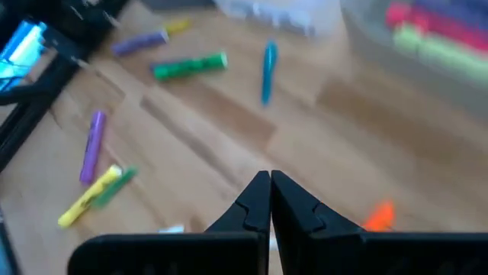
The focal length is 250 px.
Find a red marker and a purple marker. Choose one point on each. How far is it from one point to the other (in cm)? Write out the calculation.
Red marker: pixel (431, 22), depth ≈ 24.4 cm
Purple marker: pixel (94, 142), depth ≈ 39.5 cm
Difference in the image plane ≈ 44.6 cm
Depth difference = 39.5 - 24.4 = 15.1 cm
Total distance = sqrt(difference in the image plane^2 + depth difference^2) = sqrt(44.6^2 + 15.1^2) = 47.1 cm
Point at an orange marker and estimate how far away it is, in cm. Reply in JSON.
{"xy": [378, 224], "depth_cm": 21.7}
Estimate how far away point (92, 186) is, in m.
0.359
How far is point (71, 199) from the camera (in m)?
0.393
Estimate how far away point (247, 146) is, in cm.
30.0
